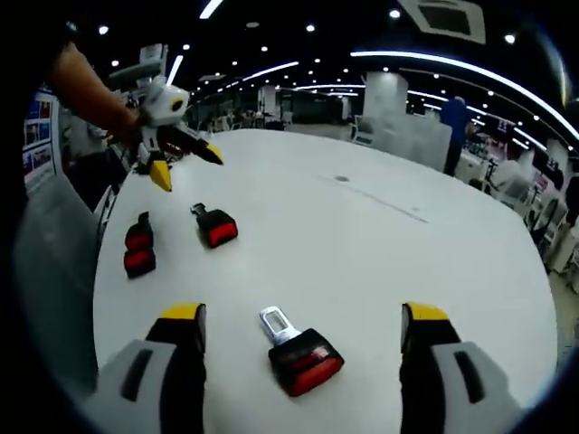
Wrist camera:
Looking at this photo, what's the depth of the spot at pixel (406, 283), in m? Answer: From where the picture was taken, the spot at pixel (406, 283) is about 0.206 m away.
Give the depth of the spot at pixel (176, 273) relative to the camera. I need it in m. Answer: The estimated depth of the spot at pixel (176, 273) from the camera is 0.212 m.
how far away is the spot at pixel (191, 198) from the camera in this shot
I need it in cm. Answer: From where the picture was taken, the spot at pixel (191, 198) is about 39.6 cm away.
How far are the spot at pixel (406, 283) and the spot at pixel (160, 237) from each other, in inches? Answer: Taking depth into account, the spot at pixel (406, 283) and the spot at pixel (160, 237) are 15.2 in apart.
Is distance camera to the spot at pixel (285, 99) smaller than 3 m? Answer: no
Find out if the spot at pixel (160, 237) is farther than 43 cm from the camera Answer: no
